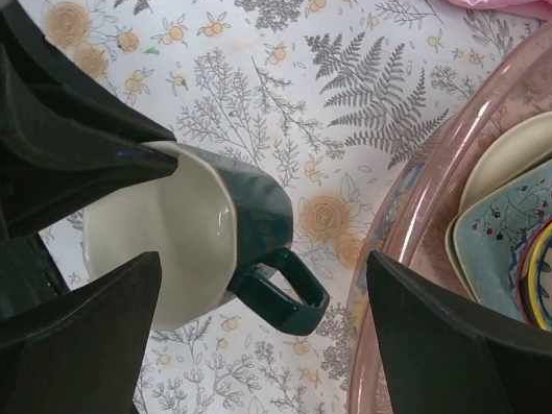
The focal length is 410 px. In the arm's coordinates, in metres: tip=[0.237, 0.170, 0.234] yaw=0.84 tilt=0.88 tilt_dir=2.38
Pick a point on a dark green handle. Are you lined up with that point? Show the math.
Dark green handle: at (288, 315)
Where the gripper would land if lowered vertically: (261, 251)
Error right in the image ≈ 0.012 m
Error up in the image ≈ -0.025 m
Image right, in the arm's axes = (cos(yaw), sin(yaw)) = (cos(0.84), sin(0.84)) = (0.667, 0.745)
Image up, in the arm's axes = (-sin(yaw), cos(yaw)) = (-0.745, 0.667)
Move = error right · image right + error up · image up = 0.012 · (0.667, 0.745) + (-0.025) · (-0.745, 0.667) = (0.027, -0.008) m
Goal = tip + move = (0.237, 0.170) + (0.027, -0.008) = (0.264, 0.162) m
Distance to move = √(0.027² + (-0.008)²) = 0.028 m
Lined up (within 0.02 m)? 0.028 ≥ 0.02, so no
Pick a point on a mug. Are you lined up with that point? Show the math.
Mug: at (216, 219)
Where the gripper would land if lowered vertically: (261, 251)
Error right in the image ≈ -0.018 m
Error up in the image ≈ 0.014 m
Image right, in the arm's axes = (cos(yaw), sin(yaw)) = (cos(0.84), sin(0.84)) = (0.667, 0.745)
Image up, in the arm's axes = (-sin(yaw), cos(yaw)) = (-0.745, 0.667)
Move = error right · image right + error up · image up = -0.018 · (0.667, 0.745) + 0.014 · (-0.745, 0.667) = (-0.022, -0.004) m
Goal = tip + move = (0.237, 0.170) + (-0.022, -0.004) = (0.215, 0.166) m
Distance to move = √((-0.022)² + (-0.004)²) = 0.022 m
Lined up (within 0.02 m)? 0.022 ≥ 0.02, so no
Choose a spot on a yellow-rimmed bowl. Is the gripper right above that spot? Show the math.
Yellow-rimmed bowl: at (541, 299)
Where the gripper would land if lowered vertically: (261, 251)
Error right in the image ≈ 0.172 m
Error up in the image ≈ -0.036 m
Image right, in the arm's axes = (cos(yaw), sin(yaw)) = (cos(0.84), sin(0.84)) = (0.667, 0.745)
Image up, in the arm's axes = (-sin(yaw), cos(yaw)) = (-0.745, 0.667)
Move = error right · image right + error up · image up = 0.172 · (0.667, 0.745) + (-0.036) · (-0.745, 0.667) = (0.142, 0.104) m
Goal = tip + move = (0.237, 0.170) + (0.142, 0.104) = (0.379, 0.274) m
Distance to move = √(0.142² + 0.104²) = 0.176 m
Lined up (within 0.02 m)? 0.176 ≥ 0.02, so no
